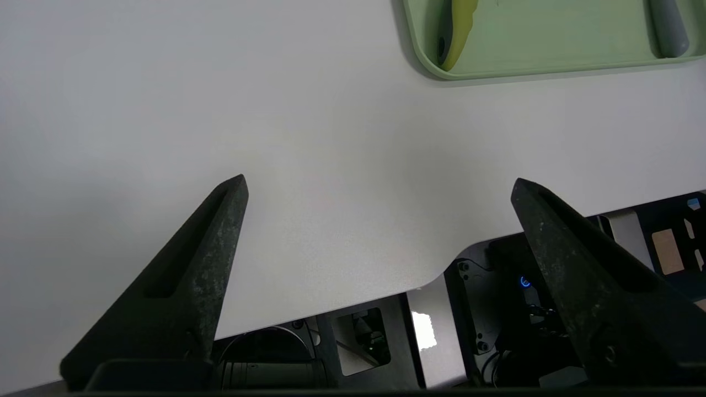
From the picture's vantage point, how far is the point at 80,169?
23.6 cm

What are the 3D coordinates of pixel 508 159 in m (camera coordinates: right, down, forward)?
(0.143, -0.038, 0.324)

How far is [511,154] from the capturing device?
0.325 metres

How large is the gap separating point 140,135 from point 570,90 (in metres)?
0.387

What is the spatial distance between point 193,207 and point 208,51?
12.0 cm

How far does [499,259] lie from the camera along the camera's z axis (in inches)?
17.33

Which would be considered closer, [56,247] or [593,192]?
[56,247]

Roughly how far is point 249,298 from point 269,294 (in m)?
0.014

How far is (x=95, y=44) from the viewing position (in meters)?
0.250

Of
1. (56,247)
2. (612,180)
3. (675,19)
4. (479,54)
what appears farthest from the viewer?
(675,19)

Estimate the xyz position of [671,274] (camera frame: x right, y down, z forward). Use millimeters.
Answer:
(452, 105, 499)

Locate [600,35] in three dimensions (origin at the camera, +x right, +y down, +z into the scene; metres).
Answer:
(0.263, -0.175, 0.373)

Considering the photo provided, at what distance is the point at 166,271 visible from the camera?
0.082 m

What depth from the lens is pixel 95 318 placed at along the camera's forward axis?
0.227m

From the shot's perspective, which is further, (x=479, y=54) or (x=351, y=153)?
(x=479, y=54)

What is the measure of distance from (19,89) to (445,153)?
313mm

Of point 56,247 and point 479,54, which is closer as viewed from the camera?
point 56,247

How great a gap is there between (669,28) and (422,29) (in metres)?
0.288

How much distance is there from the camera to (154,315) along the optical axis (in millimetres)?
71

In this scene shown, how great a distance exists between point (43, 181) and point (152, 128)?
0.074 metres

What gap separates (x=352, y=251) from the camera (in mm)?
275

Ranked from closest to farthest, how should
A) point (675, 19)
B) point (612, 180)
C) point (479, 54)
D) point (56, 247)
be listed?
point (56, 247), point (479, 54), point (612, 180), point (675, 19)

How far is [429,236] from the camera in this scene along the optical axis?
0.293 meters
